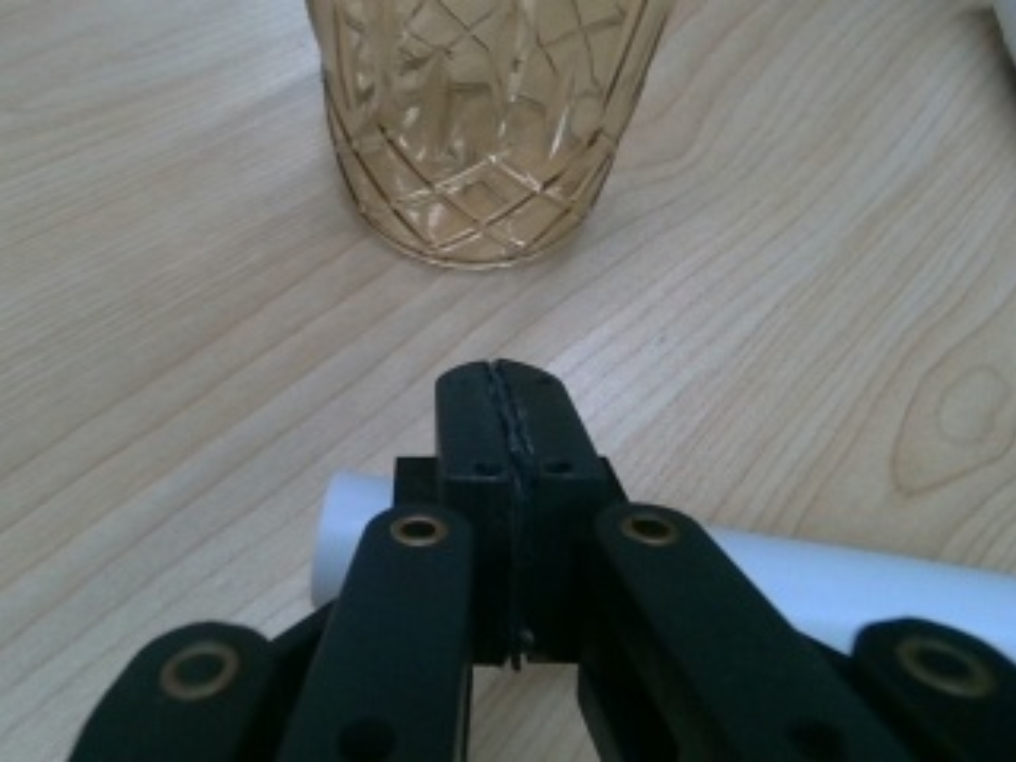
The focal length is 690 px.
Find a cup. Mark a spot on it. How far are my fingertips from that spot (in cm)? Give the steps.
Where the fingertips would meet: at (478, 427), depth ≈ 11.4 cm
Cup: at (481, 87), depth ≈ 13.3 cm
Ahead = object depth - fingertip depth = 13.3 - 11.4 = 1.9 cm
Right of the fingertips ≈ 0.2 cm
Down from the fingertips ≈ -6.4 cm
Straight-line distance = sqrt(ahead^2 + right^2 + down^2) = sqrt(1.9^2 + 0.2^2 + (-6.4)^2) = 6.7 cm
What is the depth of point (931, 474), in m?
0.150
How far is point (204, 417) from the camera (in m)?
0.153
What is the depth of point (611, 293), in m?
0.171
